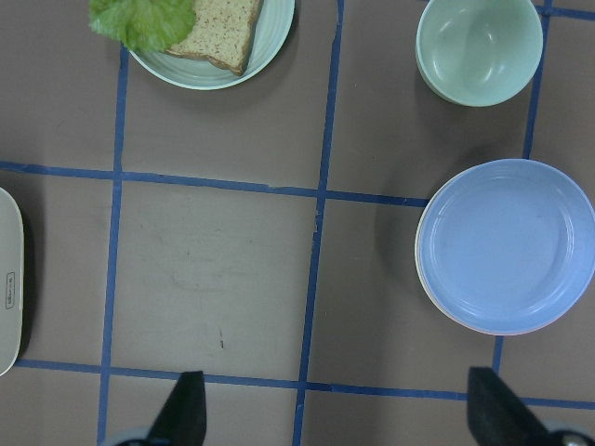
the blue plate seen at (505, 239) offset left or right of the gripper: Right 23.2 centimeters
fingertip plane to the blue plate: 36.3 centimeters
